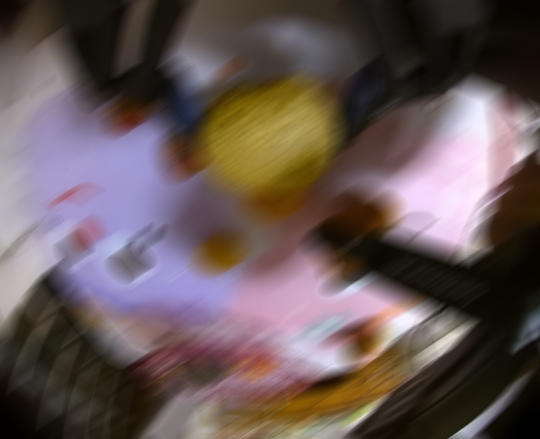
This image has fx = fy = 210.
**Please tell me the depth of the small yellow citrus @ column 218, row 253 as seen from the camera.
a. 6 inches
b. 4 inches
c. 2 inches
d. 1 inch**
a. 6 inches

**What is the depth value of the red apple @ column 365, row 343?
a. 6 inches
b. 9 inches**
b. 9 inches

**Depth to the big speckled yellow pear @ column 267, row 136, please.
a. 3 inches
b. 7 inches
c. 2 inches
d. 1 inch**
a. 3 inches

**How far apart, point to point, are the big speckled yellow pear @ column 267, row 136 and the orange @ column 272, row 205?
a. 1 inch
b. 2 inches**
b. 2 inches

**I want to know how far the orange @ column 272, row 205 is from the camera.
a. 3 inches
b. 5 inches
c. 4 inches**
b. 5 inches

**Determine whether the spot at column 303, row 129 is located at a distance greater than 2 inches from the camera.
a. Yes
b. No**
a. Yes

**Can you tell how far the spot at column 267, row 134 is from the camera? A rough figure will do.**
3 inches

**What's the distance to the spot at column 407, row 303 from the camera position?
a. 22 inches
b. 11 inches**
b. 11 inches

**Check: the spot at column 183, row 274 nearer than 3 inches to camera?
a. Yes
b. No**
b. No

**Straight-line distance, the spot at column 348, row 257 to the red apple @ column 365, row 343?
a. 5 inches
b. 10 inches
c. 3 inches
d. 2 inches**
b. 10 inches

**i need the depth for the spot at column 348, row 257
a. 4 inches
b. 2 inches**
a. 4 inches

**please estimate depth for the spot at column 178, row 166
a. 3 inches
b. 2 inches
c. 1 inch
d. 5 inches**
d. 5 inches

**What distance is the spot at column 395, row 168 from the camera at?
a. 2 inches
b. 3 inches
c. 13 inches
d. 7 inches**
d. 7 inches

